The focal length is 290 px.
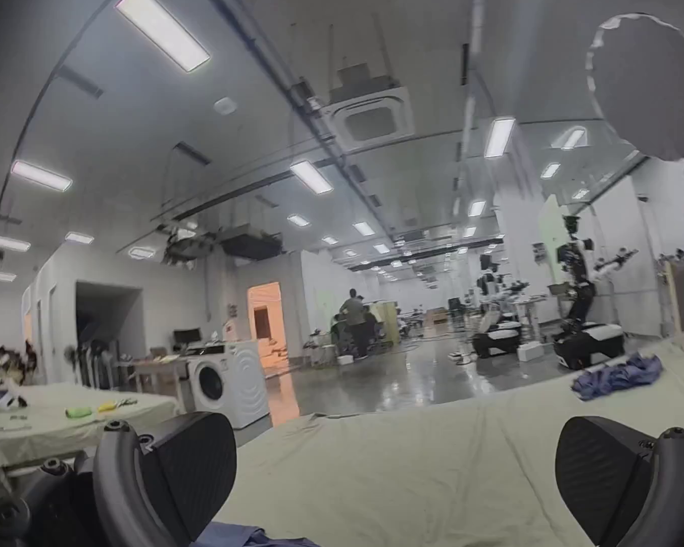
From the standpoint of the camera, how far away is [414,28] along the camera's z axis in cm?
354.4

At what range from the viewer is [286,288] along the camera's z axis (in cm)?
784.3

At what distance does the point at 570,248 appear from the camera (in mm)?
2184

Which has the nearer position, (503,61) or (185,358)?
(185,358)

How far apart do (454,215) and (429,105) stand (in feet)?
11.99

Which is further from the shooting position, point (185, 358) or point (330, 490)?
point (185, 358)

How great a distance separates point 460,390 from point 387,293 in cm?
562.6

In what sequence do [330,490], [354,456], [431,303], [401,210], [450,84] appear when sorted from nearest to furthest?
[330,490], [354,456], [450,84], [431,303], [401,210]

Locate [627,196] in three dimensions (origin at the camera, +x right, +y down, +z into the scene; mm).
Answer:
(2852, -844, 1838)

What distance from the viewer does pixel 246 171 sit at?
703.1 centimetres

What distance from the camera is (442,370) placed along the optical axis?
11.778ft

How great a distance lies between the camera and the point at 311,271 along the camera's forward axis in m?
7.99

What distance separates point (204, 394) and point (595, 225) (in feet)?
16.39

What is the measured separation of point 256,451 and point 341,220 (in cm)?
822.7

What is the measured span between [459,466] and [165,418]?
146.9 cm

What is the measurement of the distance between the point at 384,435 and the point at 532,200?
6625 millimetres

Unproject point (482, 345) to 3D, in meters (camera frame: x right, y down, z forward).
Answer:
(2.017, 1.058, 3.733)

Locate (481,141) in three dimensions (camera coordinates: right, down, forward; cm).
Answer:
(340.9, -343.7, 619.4)

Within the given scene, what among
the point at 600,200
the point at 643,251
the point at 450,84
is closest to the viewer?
the point at 643,251

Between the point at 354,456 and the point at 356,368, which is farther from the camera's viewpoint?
the point at 356,368

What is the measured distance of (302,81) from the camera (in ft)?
15.29

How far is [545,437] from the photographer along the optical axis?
50.5 centimetres

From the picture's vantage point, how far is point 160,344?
6155 millimetres
